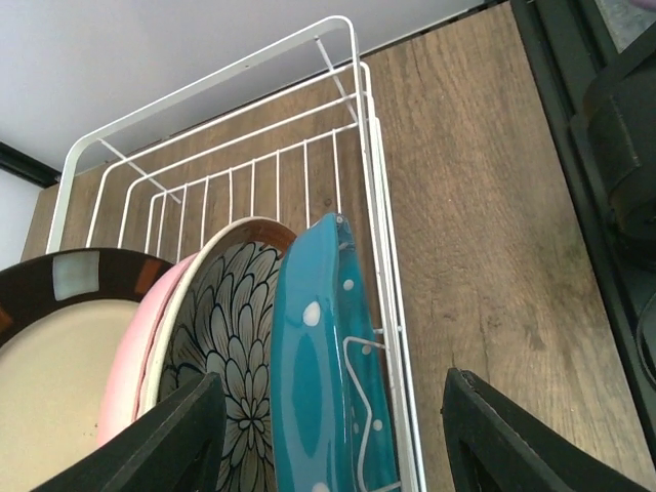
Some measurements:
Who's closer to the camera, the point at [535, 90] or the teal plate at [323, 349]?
The teal plate at [323, 349]
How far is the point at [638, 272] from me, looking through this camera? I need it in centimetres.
24.8 cm
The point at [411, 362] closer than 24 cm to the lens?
No
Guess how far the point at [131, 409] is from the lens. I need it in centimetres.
13.9 cm
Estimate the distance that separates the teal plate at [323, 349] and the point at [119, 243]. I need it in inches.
16.4 in
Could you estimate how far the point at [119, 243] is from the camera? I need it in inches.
18.0 in
